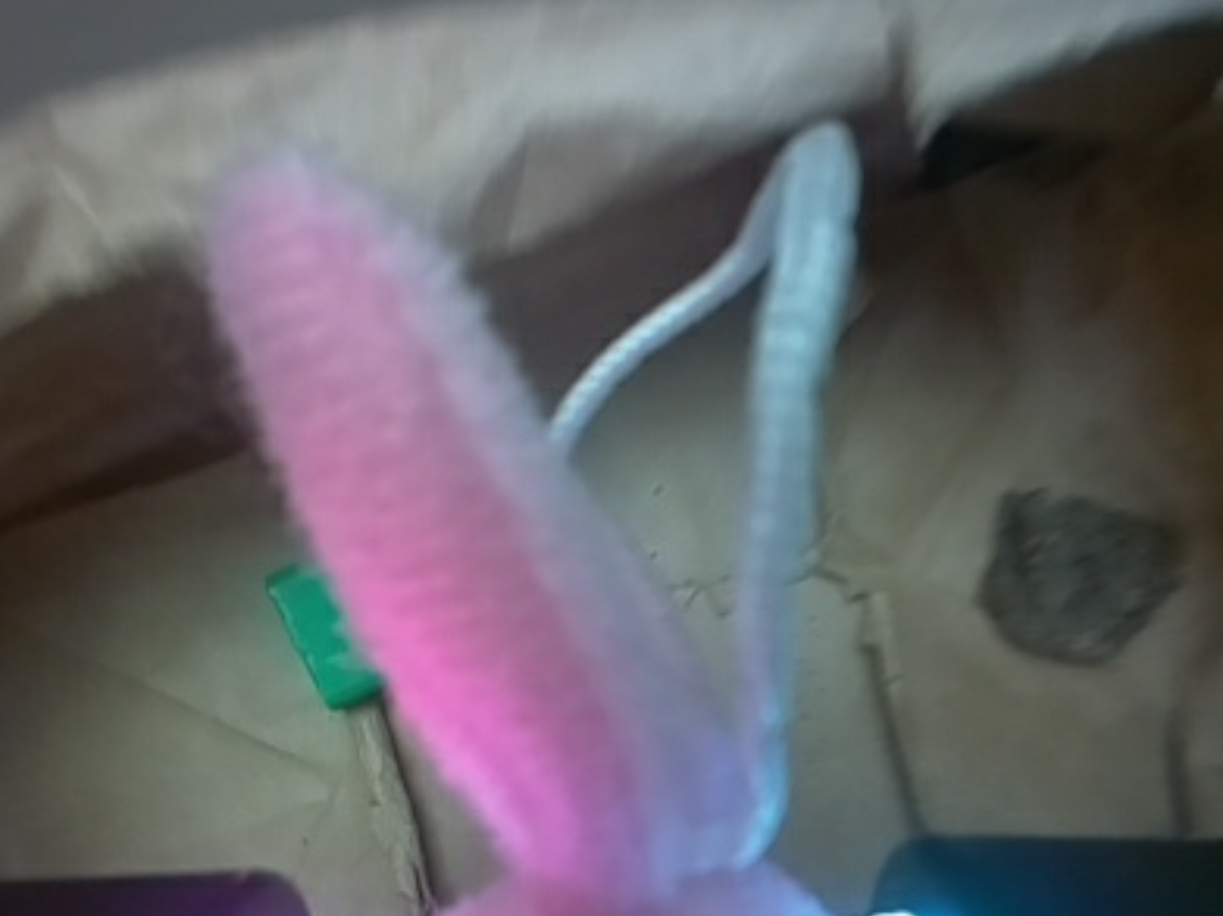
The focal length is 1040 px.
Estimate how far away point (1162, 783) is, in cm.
20.3
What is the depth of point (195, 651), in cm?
21.5
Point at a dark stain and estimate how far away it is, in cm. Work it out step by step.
Position in the image: (1077, 573)
Edges: (987, 560), (1164, 601)
Size in pixels = sqrt((1164 - 987)^2 + (601 - 560)^2) = 182 px
Actual size: about 3.4 cm
Depth = focal length * actual size / size in pixels = 1040 * 3.4 / 182 = 19.4 cm
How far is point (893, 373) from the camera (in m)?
0.21
